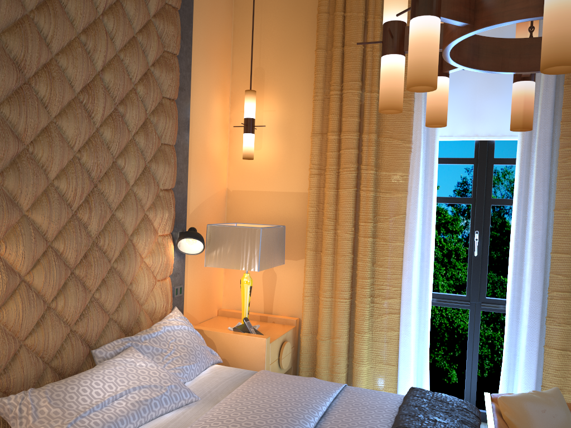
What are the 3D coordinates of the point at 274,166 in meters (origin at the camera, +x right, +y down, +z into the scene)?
(-0.09, -0.47, 4.01)

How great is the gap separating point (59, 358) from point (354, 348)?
6.62 ft

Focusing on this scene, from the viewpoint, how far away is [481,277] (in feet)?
12.2

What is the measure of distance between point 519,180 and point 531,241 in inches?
16.2

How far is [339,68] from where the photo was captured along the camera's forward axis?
3600 mm

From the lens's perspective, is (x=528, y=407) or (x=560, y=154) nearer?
(x=528, y=407)

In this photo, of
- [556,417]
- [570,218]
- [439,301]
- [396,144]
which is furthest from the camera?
[439,301]

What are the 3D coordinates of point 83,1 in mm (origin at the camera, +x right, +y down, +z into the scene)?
(-987, -1093, 2421)

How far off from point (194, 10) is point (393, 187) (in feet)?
6.27

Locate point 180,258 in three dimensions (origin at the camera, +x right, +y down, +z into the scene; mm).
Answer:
(-730, 237, 3453)

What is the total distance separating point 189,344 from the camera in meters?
3.01

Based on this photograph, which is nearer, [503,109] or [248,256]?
[248,256]

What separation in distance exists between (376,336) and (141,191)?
195 cm

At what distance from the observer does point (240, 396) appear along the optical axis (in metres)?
2.52

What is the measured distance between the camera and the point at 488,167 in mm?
3682

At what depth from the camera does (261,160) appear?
4.05m

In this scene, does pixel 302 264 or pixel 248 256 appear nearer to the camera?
pixel 248 256

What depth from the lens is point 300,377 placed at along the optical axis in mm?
2968

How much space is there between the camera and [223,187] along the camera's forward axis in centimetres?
412

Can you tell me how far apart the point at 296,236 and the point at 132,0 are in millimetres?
2030

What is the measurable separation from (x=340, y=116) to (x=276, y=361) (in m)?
1.84

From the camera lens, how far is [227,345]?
11.2 ft

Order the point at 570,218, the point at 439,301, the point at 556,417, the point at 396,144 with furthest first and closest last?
the point at 439,301, the point at 396,144, the point at 570,218, the point at 556,417
